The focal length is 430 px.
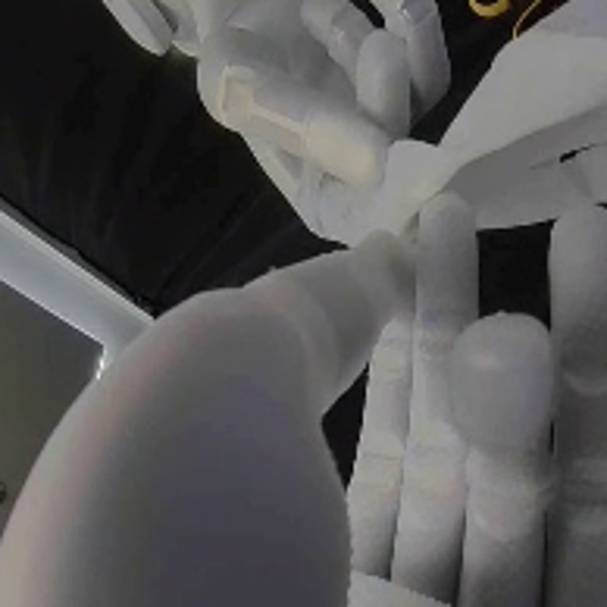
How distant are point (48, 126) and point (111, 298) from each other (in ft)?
2.412

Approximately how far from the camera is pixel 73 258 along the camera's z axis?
1.704 meters

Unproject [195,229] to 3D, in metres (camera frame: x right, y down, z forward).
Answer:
(-0.425, -0.238, 1.653)

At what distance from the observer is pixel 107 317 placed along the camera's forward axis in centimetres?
176.9

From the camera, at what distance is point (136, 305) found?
1955mm

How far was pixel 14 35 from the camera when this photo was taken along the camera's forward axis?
1.020 metres

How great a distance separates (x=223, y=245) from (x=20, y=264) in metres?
0.821

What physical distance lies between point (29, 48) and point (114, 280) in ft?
3.166

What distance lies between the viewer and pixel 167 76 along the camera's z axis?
3.903ft

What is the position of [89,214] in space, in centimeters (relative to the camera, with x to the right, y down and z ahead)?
(-84.8, -30.2, 156.7)

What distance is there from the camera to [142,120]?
128.8 cm

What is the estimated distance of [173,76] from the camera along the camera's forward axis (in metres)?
1.189

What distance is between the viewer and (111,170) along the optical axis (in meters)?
1.424

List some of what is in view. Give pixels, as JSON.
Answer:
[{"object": "folded white sheet mask", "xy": [599, 111]}]

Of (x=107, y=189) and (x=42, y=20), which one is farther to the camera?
(x=107, y=189)

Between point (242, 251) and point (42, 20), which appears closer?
point (42, 20)

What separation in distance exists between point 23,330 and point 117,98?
2.503ft
